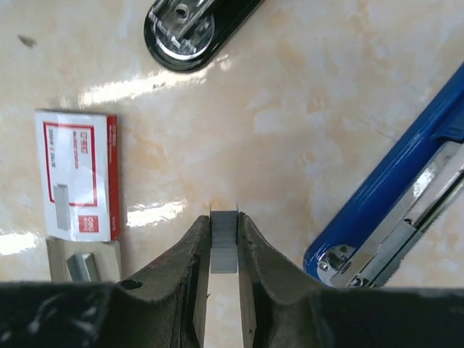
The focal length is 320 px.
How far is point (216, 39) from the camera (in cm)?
15.4
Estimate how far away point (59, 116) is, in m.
0.156
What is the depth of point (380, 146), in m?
0.175
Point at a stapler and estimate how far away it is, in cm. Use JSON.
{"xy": [449, 143], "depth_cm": 15.4}
